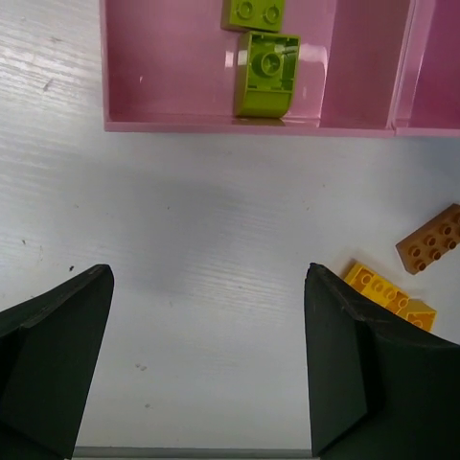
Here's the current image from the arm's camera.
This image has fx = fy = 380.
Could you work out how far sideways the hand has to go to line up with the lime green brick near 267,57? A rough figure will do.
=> Around 4 cm right.
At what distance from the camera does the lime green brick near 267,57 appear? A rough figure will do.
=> I'd say 22 cm.
